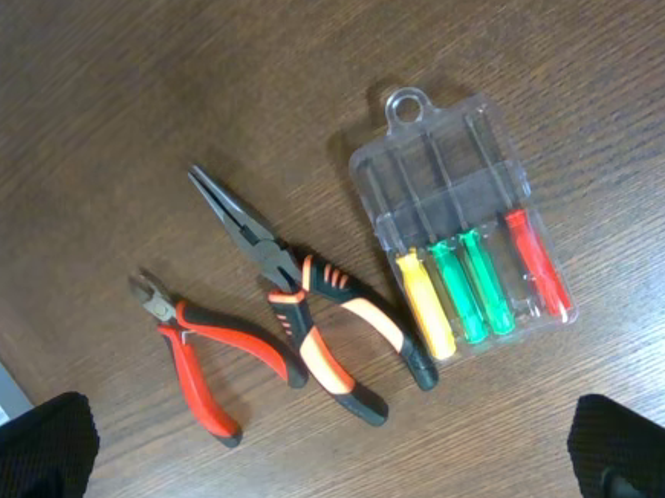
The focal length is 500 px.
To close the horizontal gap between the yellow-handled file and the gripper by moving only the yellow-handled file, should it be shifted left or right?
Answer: Left
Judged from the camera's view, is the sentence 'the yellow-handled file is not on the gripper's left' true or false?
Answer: True
